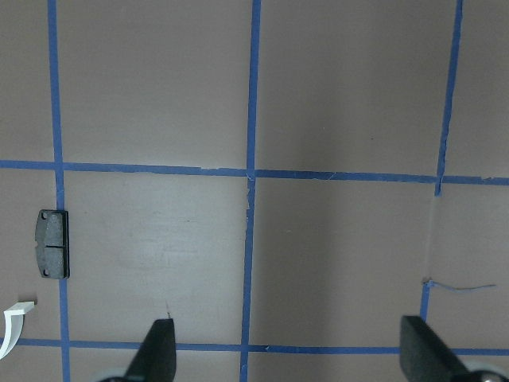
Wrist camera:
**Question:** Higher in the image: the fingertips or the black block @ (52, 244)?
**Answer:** The black block @ (52, 244).

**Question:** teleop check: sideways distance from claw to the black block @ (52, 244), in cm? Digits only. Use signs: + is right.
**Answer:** -27.3

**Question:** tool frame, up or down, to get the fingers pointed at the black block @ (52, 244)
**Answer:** down

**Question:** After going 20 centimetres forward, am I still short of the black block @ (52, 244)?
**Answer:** Yes.

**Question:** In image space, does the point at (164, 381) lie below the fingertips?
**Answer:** Yes.

